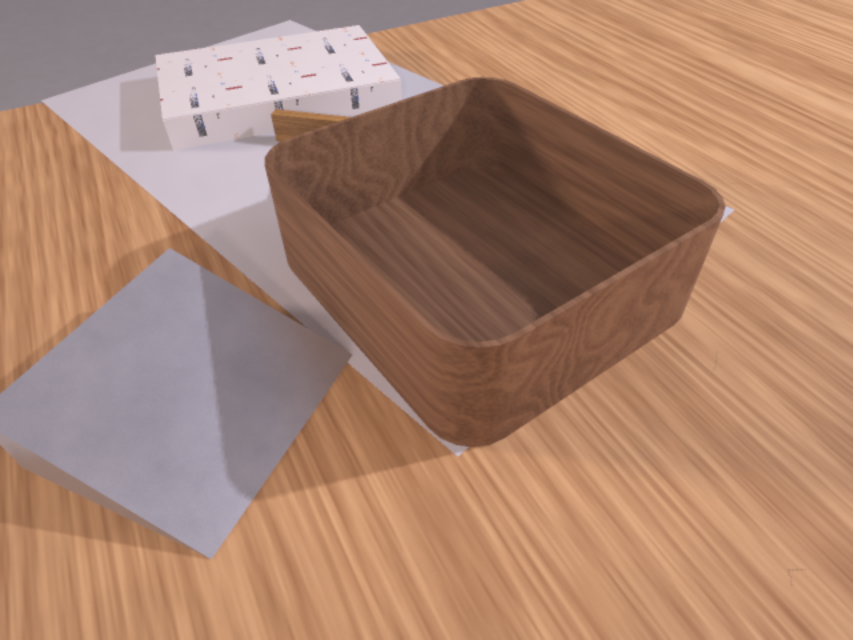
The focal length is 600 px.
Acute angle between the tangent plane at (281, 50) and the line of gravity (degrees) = 90
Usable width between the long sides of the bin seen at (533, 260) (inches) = 7.0
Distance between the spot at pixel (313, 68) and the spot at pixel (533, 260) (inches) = 11.7
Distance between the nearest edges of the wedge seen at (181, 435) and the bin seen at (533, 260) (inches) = 0.2
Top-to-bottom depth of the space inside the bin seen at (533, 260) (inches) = 2.8
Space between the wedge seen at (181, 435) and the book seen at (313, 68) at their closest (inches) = 7.6
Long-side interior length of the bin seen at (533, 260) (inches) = 7.9
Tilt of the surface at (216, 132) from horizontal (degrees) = 90
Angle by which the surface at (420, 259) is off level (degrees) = 0
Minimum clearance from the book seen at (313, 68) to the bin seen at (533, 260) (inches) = 4.6
